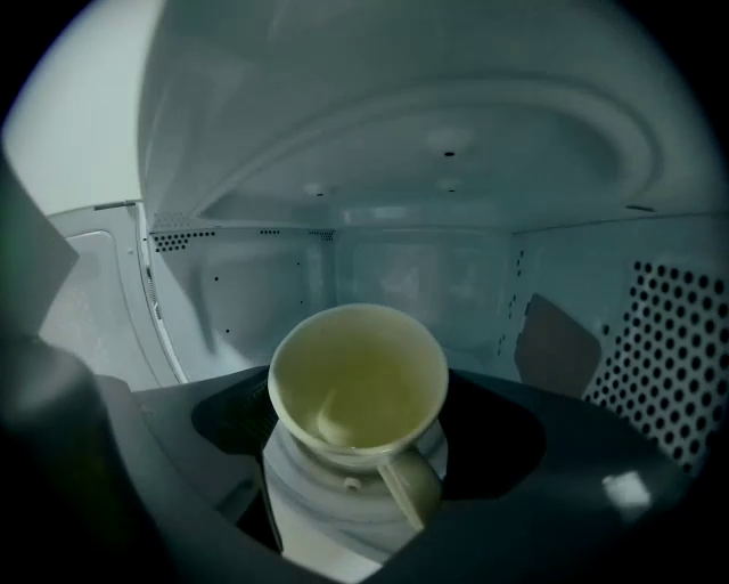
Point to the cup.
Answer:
[359,388]

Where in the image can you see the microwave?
(399, 268)

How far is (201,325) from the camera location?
0.143 meters
